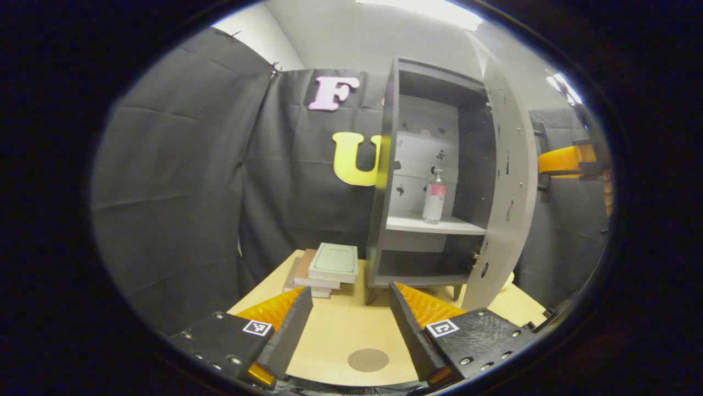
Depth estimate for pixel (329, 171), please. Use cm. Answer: 89.5
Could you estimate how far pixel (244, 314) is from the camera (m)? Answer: 0.079
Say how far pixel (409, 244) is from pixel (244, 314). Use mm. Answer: 743
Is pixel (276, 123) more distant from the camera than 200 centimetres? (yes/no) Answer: no
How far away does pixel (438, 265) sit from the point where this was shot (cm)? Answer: 58.7
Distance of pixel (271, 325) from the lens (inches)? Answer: 2.9
